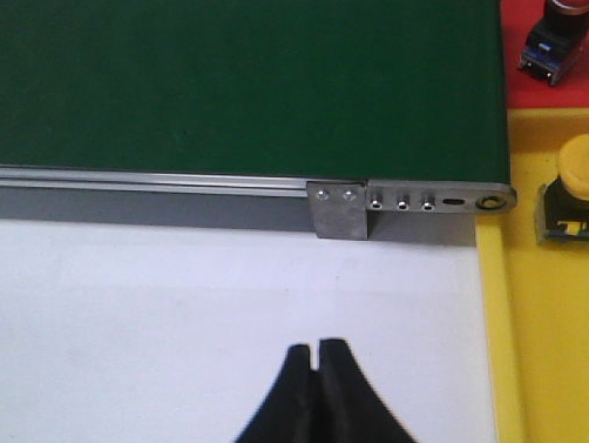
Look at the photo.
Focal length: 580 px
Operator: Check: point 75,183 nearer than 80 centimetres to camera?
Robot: Yes
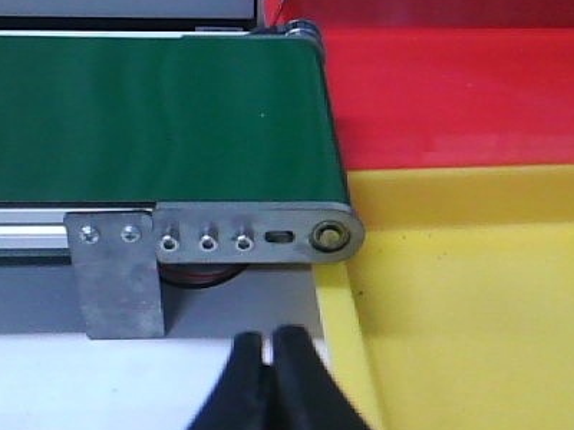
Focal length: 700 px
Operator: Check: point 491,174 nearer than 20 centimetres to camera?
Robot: No
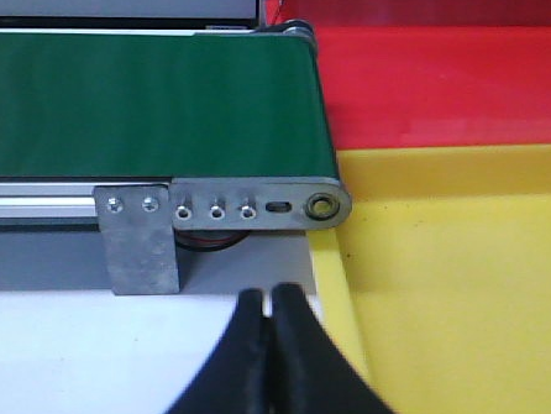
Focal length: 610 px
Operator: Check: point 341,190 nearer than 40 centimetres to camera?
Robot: Yes
